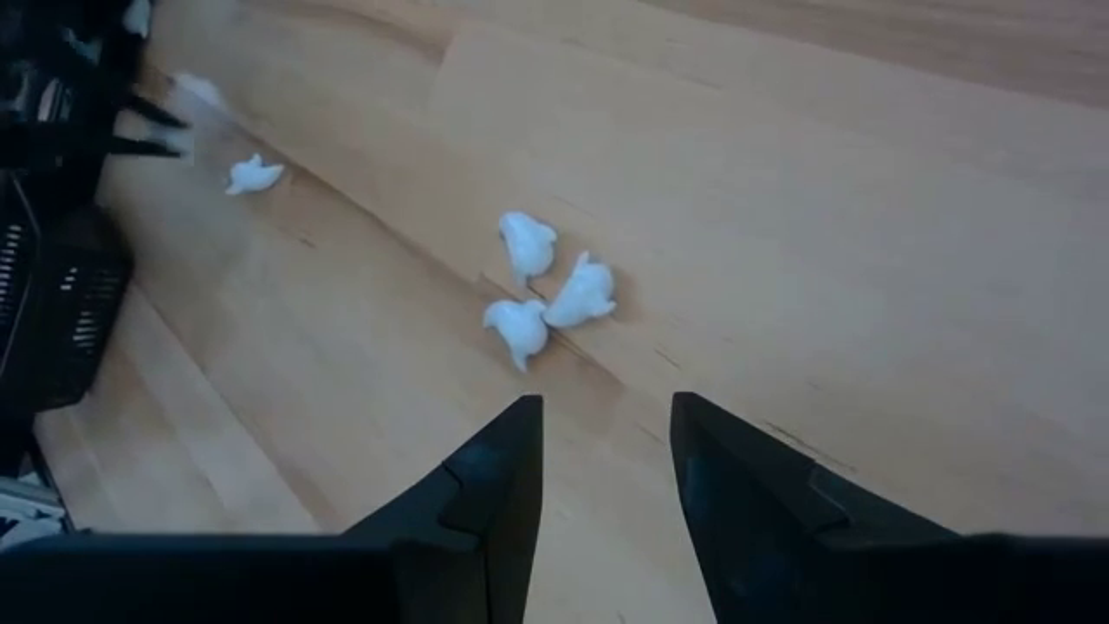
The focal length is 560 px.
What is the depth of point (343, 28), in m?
0.27
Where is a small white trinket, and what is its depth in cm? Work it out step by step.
Position in the image: (529, 236)
Edges: (522, 213), (540, 273)
Span in the image = sqrt((540 - 522)**2 + (273 - 213)**2) = 63 px
Physical span ~ 2.2 cm
Distance = focal length * physical span / span in the image = 560 * 2.2 / 63 = 19.6 cm
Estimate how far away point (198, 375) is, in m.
0.33
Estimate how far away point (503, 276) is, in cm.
20.8
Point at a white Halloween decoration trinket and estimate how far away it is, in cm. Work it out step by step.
Position in the image: (513, 318)
Edges: (502, 301), (541, 349)
Span in the image = sqrt((541 - 502)**2 + (349 - 301)**2) = 62 px
Physical span ~ 2.2 cm
Distance = focal length * physical span / span in the image = 560 * 2.2 / 62 = 19.9 cm
